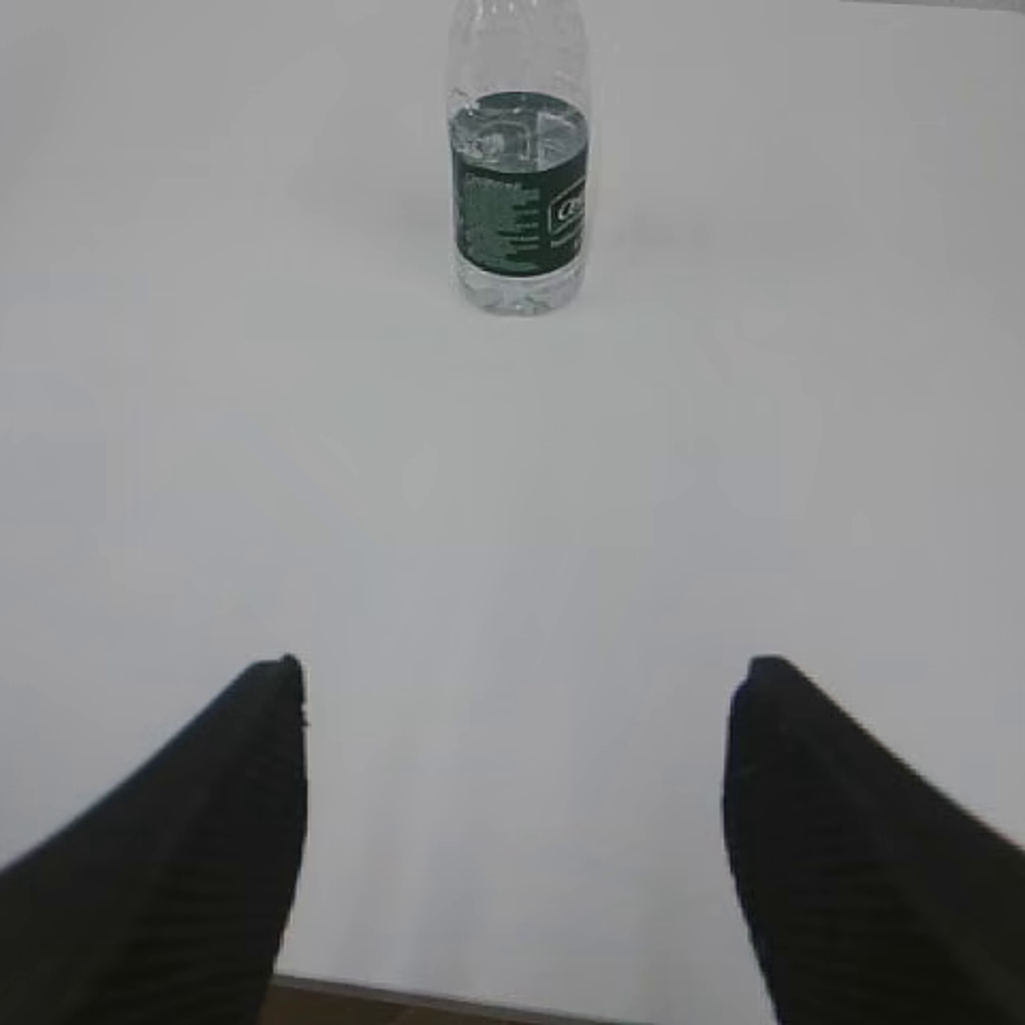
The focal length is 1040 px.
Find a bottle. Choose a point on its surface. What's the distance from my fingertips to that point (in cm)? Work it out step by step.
Where the fingertips would meet: at (511, 693), depth ≈ 12.1 cm
Bottle: at (517, 171), depth ≈ 42.2 cm
Ahead = object depth − fingertip depth = 42.2 − 12.1 = 30.1 cm
Right of the fingertips ≈ 0.0 cm
Down from the fingertips ≈ -14.7 cm
Distance = √(ahead² + right² + down²) = √(30.1² + 0.0² + (-14.7)²) = 33.5 cm
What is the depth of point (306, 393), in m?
0.454
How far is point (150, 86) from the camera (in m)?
0.598
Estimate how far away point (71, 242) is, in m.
0.514
